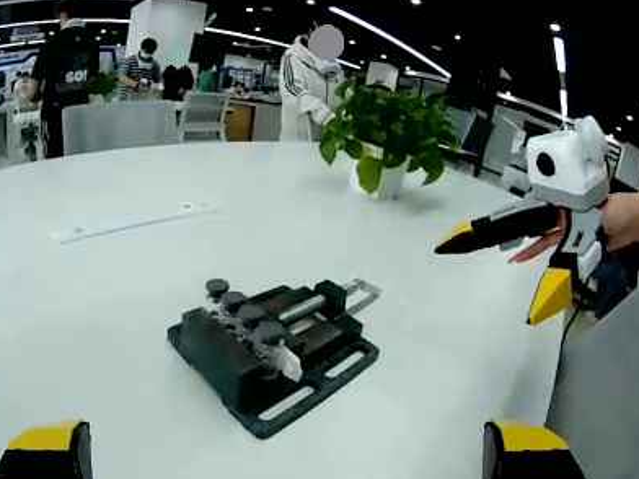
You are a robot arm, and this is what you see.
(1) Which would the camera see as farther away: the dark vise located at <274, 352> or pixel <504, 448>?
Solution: The dark vise located at <274, 352>.
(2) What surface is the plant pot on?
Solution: The plant pot is on a smooth white table.
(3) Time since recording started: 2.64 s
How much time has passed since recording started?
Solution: 2.64 s have passed since recording started.
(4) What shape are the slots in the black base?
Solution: Long and narrow with rounded ends
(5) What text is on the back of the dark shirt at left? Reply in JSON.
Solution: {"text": "GO!"}
